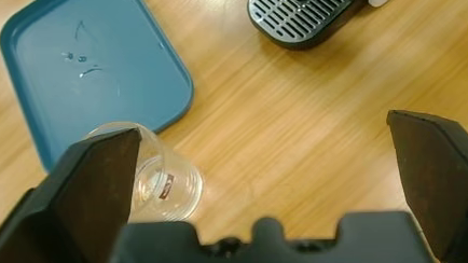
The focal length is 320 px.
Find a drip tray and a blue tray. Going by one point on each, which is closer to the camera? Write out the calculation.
Drip tray: at (292, 4), depth ≈ 30.3 cm
Blue tray: at (91, 60), depth ≈ 35.3 cm
Comparison: 30.3 < 35.3
Closer to the camera: drip tray
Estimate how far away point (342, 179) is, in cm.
27.4
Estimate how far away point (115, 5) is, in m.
0.37
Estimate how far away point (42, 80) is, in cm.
35.6
